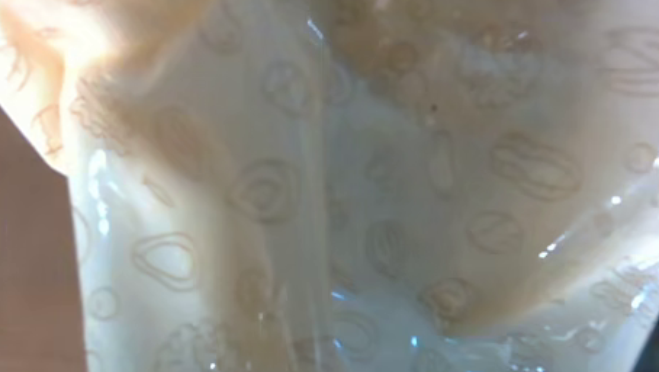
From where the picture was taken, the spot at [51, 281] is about 0.429 m away.
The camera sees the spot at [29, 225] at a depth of 0.454 m.
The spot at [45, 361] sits 0.400 m from the camera.
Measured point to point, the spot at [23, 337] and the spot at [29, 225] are 0.112 m apart.
